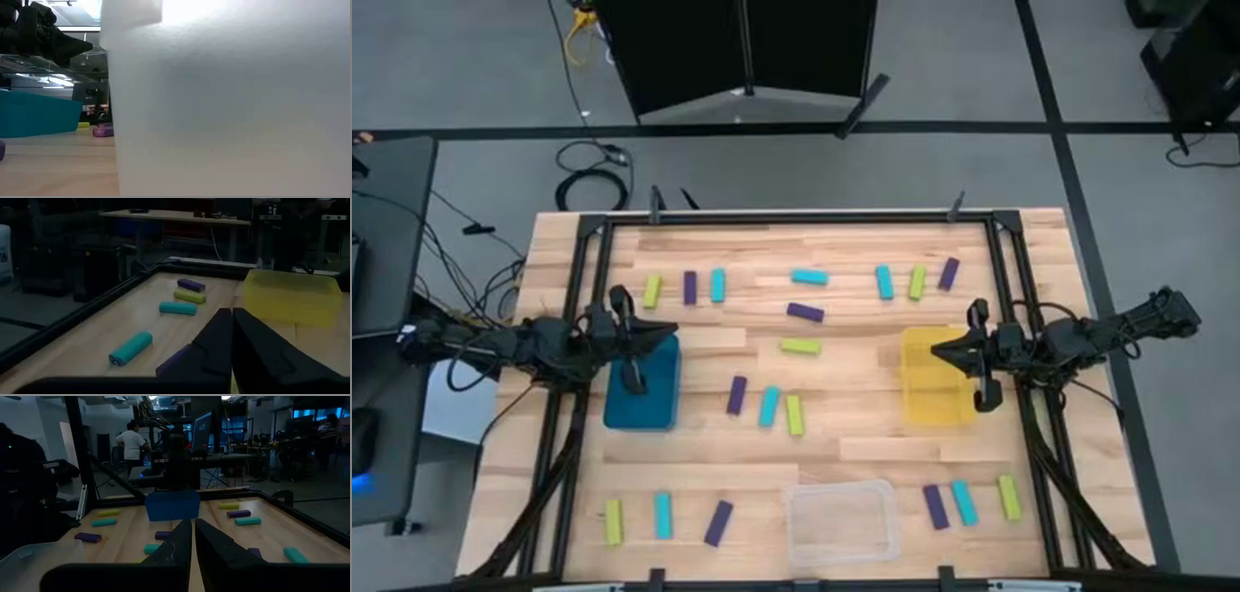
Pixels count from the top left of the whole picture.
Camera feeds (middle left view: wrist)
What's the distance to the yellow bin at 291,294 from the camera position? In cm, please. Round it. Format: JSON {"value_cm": 52}
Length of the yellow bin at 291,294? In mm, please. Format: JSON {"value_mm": 185}
